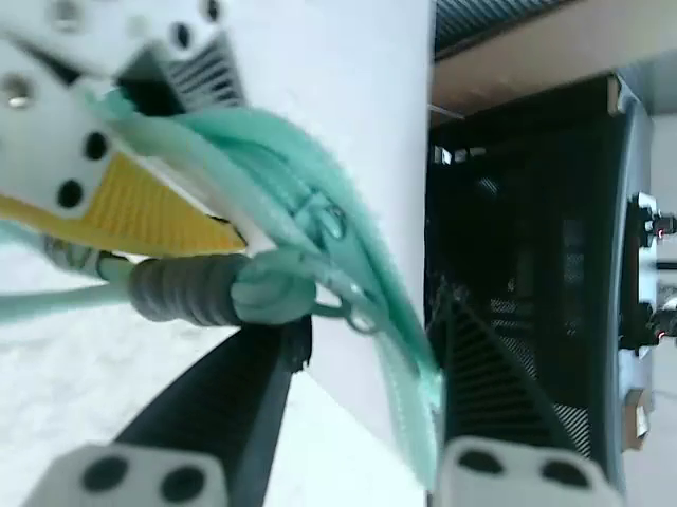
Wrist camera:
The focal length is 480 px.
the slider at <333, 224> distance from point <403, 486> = 46 centimeters
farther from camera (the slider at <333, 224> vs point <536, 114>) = Point <536, 114>
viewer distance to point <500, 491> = 7 centimeters
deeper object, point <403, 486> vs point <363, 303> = Point <403, 486>
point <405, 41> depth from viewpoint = 53 centimeters
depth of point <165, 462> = 8 centimeters
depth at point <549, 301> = 56 centimeters
